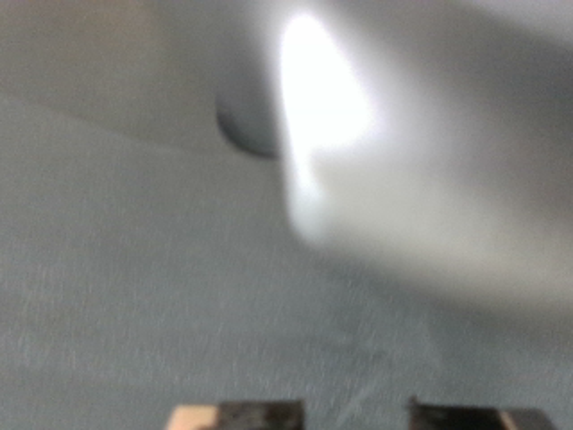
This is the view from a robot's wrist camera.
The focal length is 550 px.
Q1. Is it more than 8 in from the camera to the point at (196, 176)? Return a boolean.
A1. True

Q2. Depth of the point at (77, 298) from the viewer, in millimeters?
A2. Approximately 280 mm

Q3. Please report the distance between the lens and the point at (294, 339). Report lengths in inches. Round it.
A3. Approximately 11 in

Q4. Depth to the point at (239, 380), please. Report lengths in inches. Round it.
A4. Approximately 10 in

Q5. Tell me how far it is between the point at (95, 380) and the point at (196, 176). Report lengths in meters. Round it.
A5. Approximately 0.14 m

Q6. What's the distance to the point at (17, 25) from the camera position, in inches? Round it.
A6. Approximately 16 in

